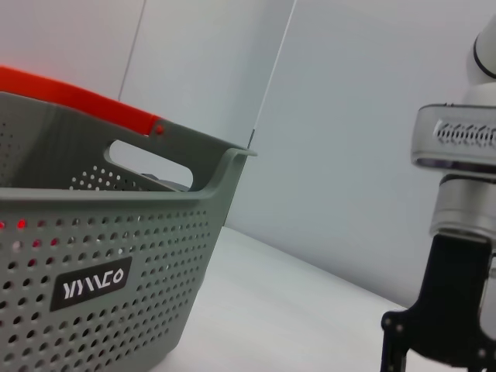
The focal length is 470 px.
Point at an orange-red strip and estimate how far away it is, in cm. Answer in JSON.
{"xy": [16, 81], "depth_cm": 46.7}
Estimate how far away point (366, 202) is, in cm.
87.1
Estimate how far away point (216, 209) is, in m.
0.38
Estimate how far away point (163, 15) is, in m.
0.62
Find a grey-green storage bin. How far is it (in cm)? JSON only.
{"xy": [102, 269], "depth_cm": 27.4}
